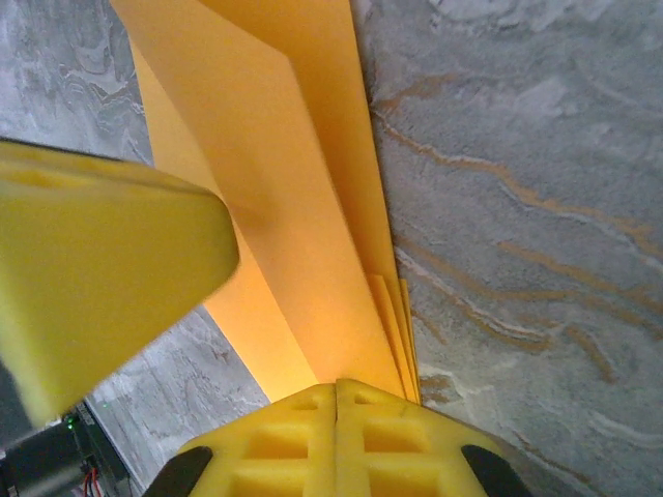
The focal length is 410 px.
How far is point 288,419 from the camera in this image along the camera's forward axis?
0.237ft

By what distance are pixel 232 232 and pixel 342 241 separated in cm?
2.1

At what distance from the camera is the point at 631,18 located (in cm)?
4.4

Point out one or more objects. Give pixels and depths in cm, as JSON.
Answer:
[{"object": "stacked folds", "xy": [311, 228], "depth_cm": 8.4}]

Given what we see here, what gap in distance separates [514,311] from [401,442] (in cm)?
3.2

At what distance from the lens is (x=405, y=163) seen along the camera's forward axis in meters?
0.069

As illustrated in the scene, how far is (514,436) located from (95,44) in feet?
0.627

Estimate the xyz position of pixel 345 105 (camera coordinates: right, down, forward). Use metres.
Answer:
(0.002, -0.026, 0.072)

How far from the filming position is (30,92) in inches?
10.30

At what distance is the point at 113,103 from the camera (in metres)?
0.160

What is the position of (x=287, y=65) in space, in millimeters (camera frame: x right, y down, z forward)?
(-9, -36, 78)

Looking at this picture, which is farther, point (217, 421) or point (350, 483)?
point (217, 421)

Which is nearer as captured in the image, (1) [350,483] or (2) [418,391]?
(1) [350,483]

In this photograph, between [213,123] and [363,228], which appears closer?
[363,228]

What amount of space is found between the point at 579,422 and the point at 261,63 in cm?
8.5

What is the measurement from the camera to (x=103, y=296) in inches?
2.40

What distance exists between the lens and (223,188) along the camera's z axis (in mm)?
107

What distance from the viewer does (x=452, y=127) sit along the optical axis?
6.1 cm
